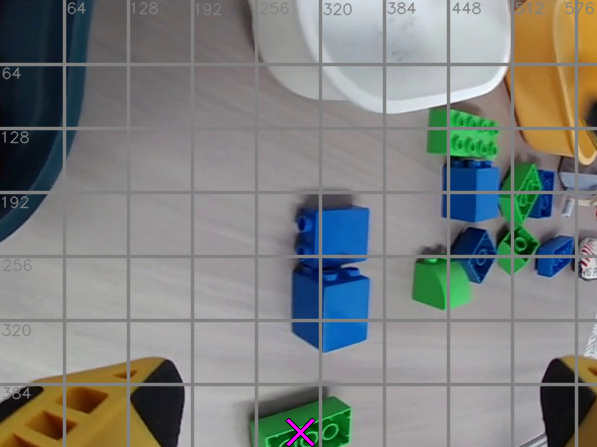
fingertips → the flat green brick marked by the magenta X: 171 millimeters.
